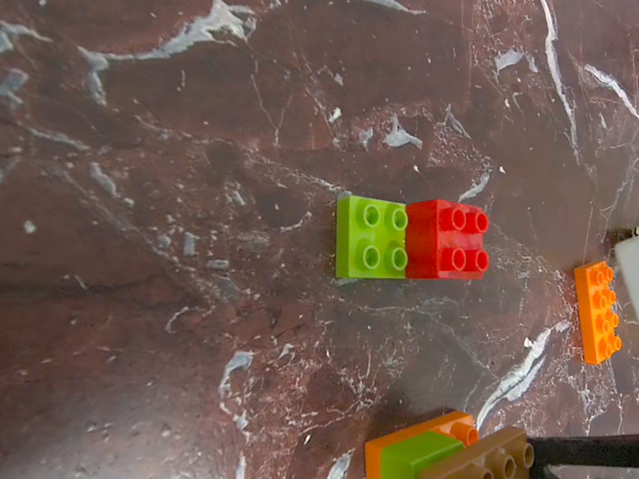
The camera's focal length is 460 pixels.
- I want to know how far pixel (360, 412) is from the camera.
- approximately 199 mm
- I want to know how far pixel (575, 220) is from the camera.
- approximately 321 mm
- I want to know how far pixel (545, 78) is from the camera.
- approximately 307 mm
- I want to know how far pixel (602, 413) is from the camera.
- approximately 331 mm
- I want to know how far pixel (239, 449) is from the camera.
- approximately 167 mm
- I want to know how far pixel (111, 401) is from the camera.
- approximately 145 mm
